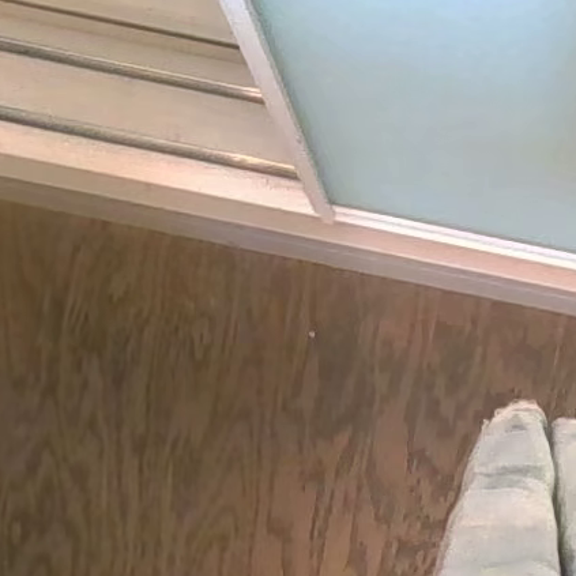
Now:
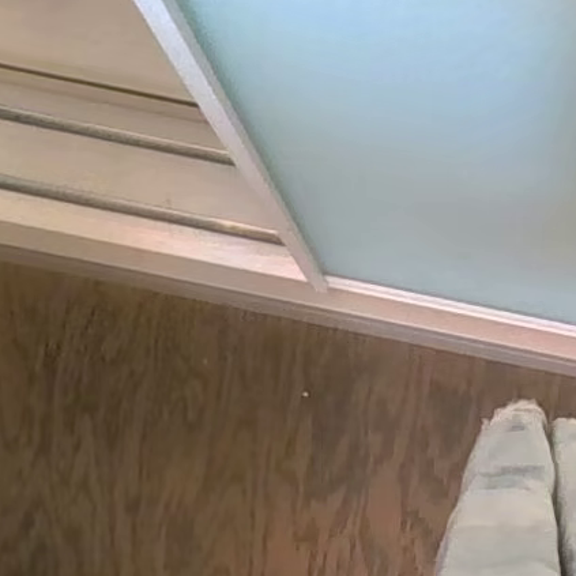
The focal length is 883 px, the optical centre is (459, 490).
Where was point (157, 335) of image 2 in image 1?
[164, 275]
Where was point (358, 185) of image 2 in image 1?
[369, 87]
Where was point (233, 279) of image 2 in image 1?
[241, 214]
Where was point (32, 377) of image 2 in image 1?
[39, 317]
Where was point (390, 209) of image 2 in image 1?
[400, 116]
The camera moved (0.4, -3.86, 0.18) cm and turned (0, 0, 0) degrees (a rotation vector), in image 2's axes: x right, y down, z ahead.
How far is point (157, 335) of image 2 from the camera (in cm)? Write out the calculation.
Match in image 1: (164, 275)
Lens distortion: small
Corrected for the turn = (164, 275) rotated by (0, 0, 0) degrees = (164, 275)
Parallax in y = 275 - 335 = -60 px
Pixels from centre = 275 - 490 = -215 px
Depth = (focal length * move down - pixels from centre * move ahead) / parallax = (883 * (-3.86) - (-215) * 0.18) / (-60) = (-3408.38 - (-38.7)) / (-60) = -3369.68 / (-60) = 56.2 cm
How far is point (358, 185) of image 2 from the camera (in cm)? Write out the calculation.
Match in image 1: (369, 87)
Lens distortion: small
Corrected for the turn = (369, 87) rotated by (0, 0, 0) degrees = (369, 87)
Parallax in y = 87 - 185 = -98 px
Pixels from centre = 87 - 490 = -403 px
Depth = (focal length * move down - pixels from centre * move ahead) / parallax = (883 * (-3.86) - (-403) * 0.18) / (-98) = (-3408.38 - (-72.54)) / (-98) = -3335.84 / (-98) = 34.0 cm
